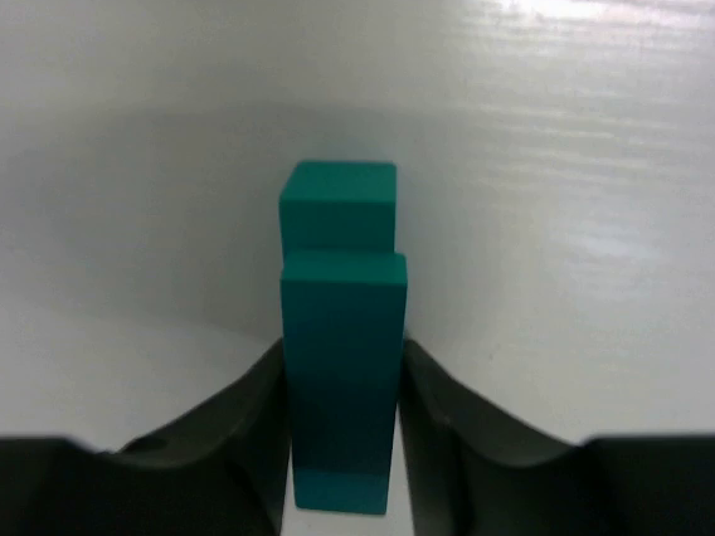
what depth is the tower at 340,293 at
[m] 0.100 m
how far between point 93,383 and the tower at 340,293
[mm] 115 mm
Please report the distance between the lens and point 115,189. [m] 0.131 m
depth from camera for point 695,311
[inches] 5.4 in
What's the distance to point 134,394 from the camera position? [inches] 6.7 in
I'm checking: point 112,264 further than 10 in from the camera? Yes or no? no
